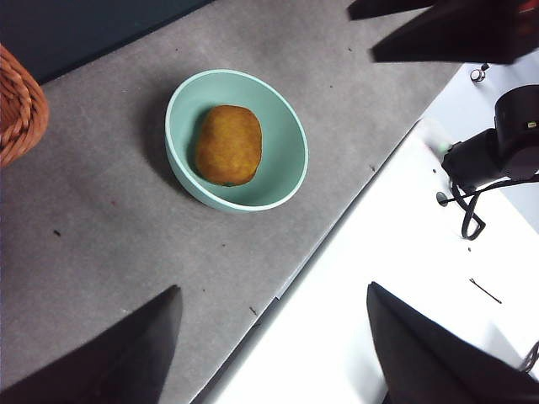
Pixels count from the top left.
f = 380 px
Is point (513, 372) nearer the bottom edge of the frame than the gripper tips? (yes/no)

Yes.

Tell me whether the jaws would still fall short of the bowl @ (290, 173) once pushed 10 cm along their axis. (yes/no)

Yes.

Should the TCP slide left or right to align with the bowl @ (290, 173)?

Right.

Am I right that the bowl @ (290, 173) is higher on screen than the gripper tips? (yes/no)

Yes.

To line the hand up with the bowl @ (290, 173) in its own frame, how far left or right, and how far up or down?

Right: 1.2 cm, then down: 2.0 cm.

